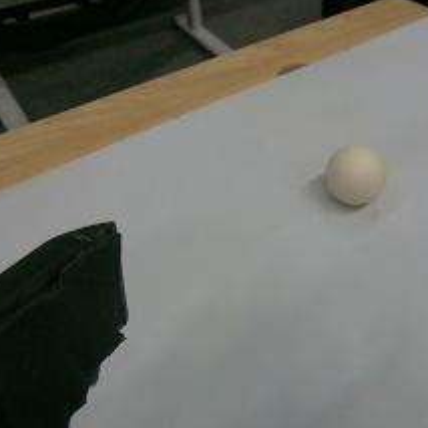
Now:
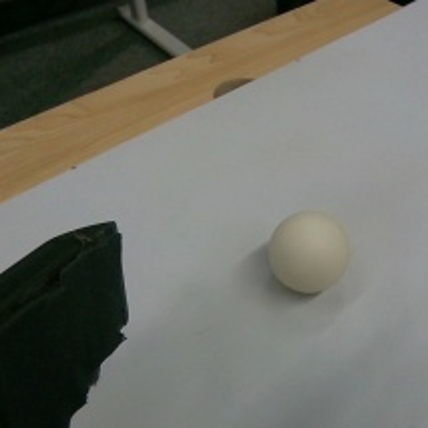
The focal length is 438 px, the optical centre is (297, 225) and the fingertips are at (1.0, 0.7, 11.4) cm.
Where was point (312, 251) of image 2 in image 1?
[359, 170]
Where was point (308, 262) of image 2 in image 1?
[355, 177]
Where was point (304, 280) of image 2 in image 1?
[352, 191]
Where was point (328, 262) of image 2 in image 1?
[371, 177]
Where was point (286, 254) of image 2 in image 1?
[338, 172]
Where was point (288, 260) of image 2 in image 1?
[340, 176]
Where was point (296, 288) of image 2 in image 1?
[345, 200]
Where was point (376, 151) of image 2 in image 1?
[409, 117]
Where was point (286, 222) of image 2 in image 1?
[339, 151]
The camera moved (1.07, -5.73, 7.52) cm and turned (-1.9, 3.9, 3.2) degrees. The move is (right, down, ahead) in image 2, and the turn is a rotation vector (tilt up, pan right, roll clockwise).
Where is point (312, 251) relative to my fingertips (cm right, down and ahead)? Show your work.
In image 1: (359, 170)
Lens distortion: small
With the camera's turn undone = (359, 170) rotated by (1.9, -3.9, -3.2) degrees = (326, 153)
Disparity in y = 153 - 251 = -98 px
Pixels from centre = 153 - 225 = -72 px
Depth = (focal length · move down - pixels from centre · move ahead) / disparity = (438 · (-5.73) - (-72) · 7.52) / (-98) = (-2509.74 - (-541.44)) / (-98) = -1968.3 / (-98) = 20.1 cm
Right of the camera = (x - centre x) · depth / focal length = (312 - 297) · 20.1 / 438 = 0.7 cm
Down from the camera = (y - centre y) · depth / focal length = (251 - 225) · 20.1 / 438 = 1.2 cm
Offset = (right, down, depth) - fingertips = (0.7, 1.2, 20.1) - (1.0, 0.7, 11.4) = (-0.3, 0.5, 8.7) cm
Is that point where the fingertips would close? no
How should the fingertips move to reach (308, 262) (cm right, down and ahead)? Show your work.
In image 1: (355, 177)
Lens distortion: small
With the camera's turn undone = (355, 177) rotated by (1.9, -3.9, -3.2) degrees = (322, 160)
Disparity in y = 160 - 262 = -102 px
Pixels from centre = 160 - 225 = -65 px
Depth = (focal length · move down - pixels from centre · move ahead) / disparity = (438 · (-5.73) - (-65) · 7.52) / (-102) = (-2509.74 - (-488.8)) / (-102) = -2020.94 / (-102) = 19.8 cm
Right of the camera = (x - centre x) · depth / focal length = (308 - 297) · 19.8 / 438 = 0.5 cm
Down from the camera = (y - centre y) · depth / focal length = (262 - 225) · 19.8 / 438 = 1.7 cm
Offset = (right, down, depth) - fingertips = (0.5, 1.7, 19.8) - (1.0, 0.7, 11.4) = (-0.5, 1.0, 8.4) cm
Is that point where the fingertips would close? no
